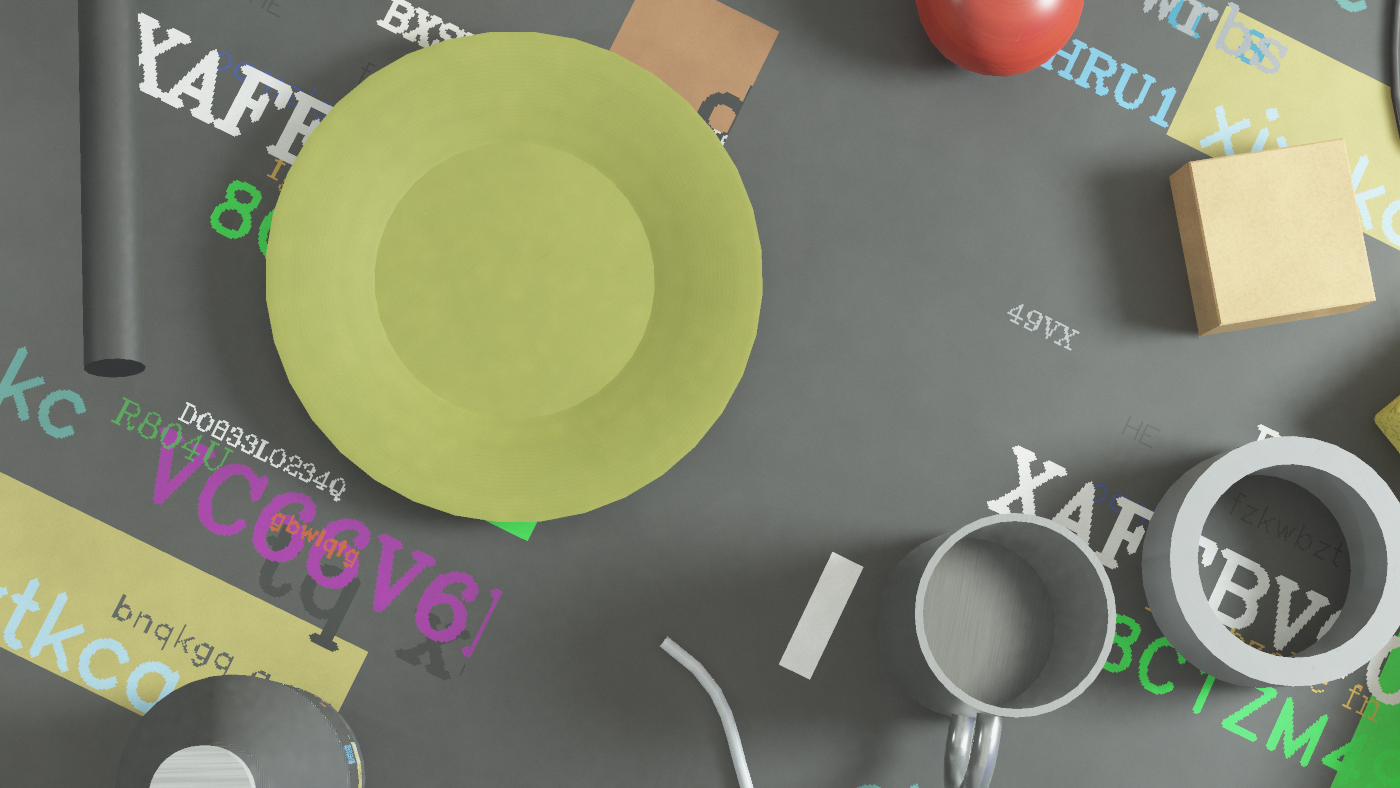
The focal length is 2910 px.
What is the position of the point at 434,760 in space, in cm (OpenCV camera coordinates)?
(-10.5, 14.5, 115.2)

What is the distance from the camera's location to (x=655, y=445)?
1158 mm

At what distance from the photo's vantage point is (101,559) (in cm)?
115.0

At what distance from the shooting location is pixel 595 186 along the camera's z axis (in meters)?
1.179

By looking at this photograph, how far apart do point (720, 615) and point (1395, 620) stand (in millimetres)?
266

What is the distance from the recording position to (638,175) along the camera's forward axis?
117.8 centimetres

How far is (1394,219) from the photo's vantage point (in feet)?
3.967

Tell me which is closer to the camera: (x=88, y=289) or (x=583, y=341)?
(x=88, y=289)

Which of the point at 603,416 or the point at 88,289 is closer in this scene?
the point at 88,289

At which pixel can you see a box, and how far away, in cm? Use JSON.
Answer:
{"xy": [1271, 236], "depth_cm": 116.9}

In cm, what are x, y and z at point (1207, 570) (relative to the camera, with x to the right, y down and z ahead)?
(20.7, 7.2, 118.6)

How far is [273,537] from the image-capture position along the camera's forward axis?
3.795 feet

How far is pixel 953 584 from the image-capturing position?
117.3 cm

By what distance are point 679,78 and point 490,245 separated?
0.105 metres

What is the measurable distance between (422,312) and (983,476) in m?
0.237

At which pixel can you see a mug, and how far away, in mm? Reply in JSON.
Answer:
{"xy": [995, 630], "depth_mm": 1172}

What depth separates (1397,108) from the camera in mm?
1211

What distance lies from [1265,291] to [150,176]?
0.450 meters

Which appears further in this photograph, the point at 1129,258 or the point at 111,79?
the point at 1129,258
